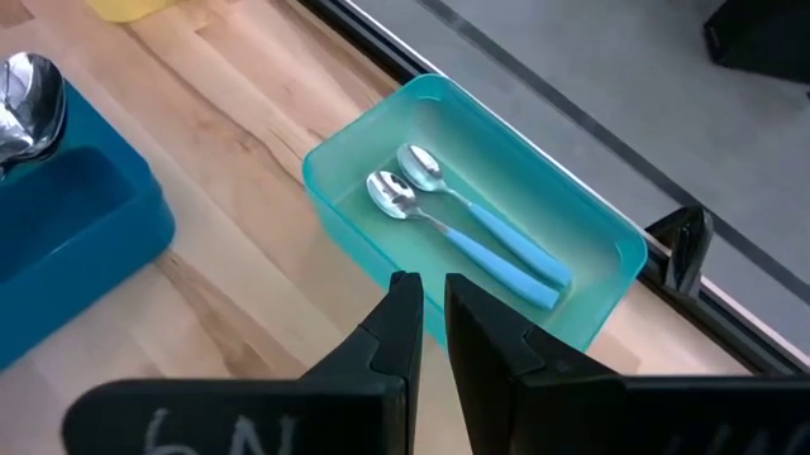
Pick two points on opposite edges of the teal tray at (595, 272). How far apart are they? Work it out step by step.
Physical size: about 18.7 cm
Edge pixels: (343, 129), (597, 333)
Apparent size = sqrt((597 - 343)^2 + (333 - 129)^2) = 326 px
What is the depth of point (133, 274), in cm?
25.9
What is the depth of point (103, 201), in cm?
27.4
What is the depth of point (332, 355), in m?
0.064
